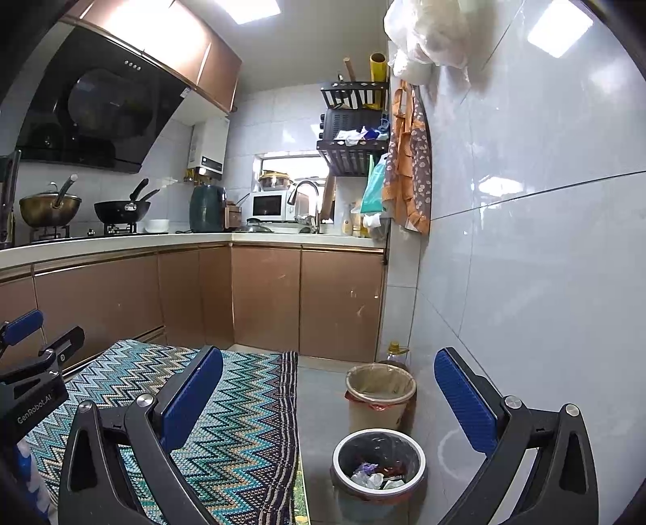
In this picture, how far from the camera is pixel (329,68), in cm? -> 147.1 cm
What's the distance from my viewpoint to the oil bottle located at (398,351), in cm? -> 103.3 cm
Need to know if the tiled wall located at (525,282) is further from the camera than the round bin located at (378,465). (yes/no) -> no
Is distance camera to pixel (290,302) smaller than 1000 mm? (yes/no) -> no
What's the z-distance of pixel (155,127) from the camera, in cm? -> 93.3 cm
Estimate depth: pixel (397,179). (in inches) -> 37.3 in
